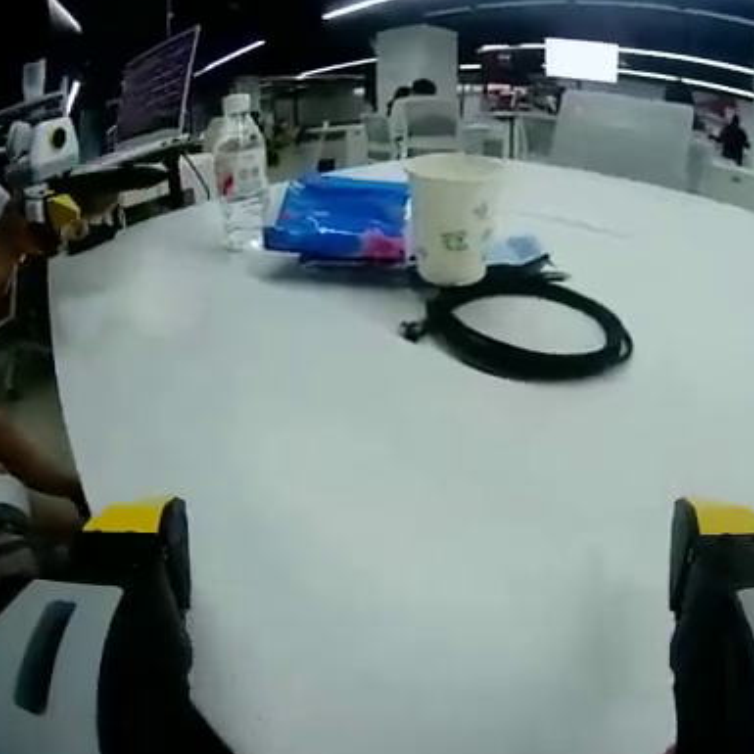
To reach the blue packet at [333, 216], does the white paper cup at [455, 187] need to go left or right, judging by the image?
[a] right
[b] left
b
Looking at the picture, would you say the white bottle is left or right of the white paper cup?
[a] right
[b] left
b
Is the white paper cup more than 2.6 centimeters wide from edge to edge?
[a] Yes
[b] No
a
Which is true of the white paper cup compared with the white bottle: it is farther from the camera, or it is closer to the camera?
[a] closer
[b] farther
a
